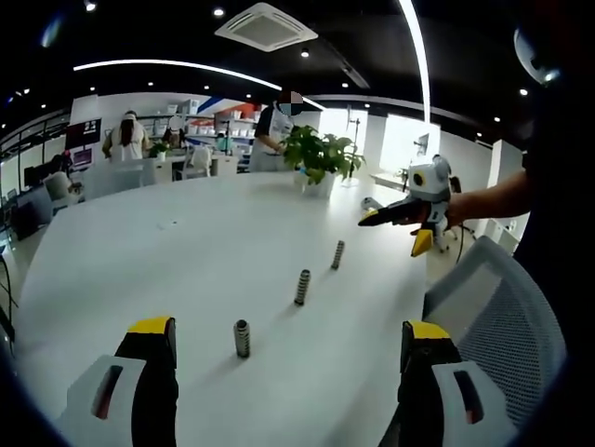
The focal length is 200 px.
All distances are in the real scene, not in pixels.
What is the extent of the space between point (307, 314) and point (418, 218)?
0.877 feet

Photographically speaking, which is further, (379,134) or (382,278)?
(379,134)

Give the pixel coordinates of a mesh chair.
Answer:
[493,306]

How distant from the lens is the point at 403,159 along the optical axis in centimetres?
420.2

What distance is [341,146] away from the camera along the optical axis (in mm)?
813

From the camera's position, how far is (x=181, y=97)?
10.895 feet

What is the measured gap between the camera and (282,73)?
12.462 ft

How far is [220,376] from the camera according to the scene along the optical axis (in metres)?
0.152

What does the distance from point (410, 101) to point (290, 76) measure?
3146 millimetres

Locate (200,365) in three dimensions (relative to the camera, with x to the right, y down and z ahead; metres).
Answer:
(-0.102, 0.146, 0.158)

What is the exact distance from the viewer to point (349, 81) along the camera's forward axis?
12.402ft

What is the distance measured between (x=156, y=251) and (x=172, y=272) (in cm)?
9.0

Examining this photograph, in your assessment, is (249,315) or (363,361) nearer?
(363,361)

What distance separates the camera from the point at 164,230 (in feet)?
1.384

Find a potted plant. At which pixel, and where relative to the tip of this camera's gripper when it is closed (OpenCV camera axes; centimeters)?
[320, 157], offset (10.9, -37.9, 71.3)

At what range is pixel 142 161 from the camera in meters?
0.803

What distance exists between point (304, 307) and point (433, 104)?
5394 millimetres

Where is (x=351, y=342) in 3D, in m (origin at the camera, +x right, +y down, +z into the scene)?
(0.073, 0.143, 0.216)
